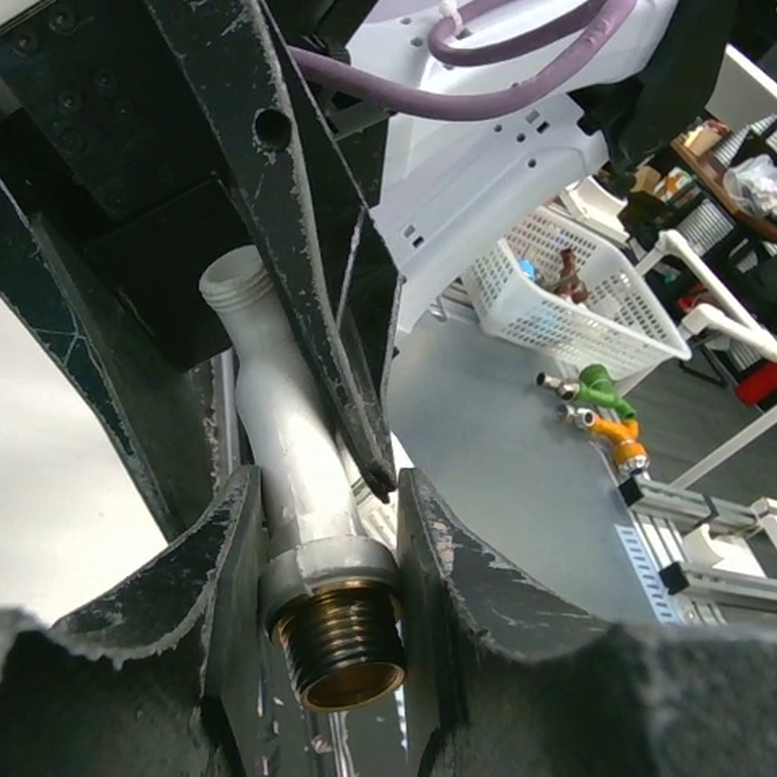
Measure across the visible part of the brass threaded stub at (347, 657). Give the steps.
Actual span ≈ 2.0 cm
Endpoints: (329, 591), (361, 704)
Span in the image = √((361 − 329)² + (704 − 591)²) = 117 px
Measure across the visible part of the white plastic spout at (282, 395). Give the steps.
Actual span ≈ 1.9 cm
Endpoints: (237, 408), (316, 387)
Span in the image = √((316 − 237)² + (408 − 387)²) = 82 px
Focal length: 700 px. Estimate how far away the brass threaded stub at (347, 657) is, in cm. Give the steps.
Depth = focal length × actual span ÷ span in the image = 700 × 2.0 ÷ 117 = 12.0 cm
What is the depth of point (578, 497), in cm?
77.6
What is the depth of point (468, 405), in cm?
77.9
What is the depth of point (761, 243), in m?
3.315
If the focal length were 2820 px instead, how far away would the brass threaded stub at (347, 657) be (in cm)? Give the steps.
Depth = focal length × actual span ÷ span in the image = 2820 × 2.0 ÷ 117 = 48.2 cm
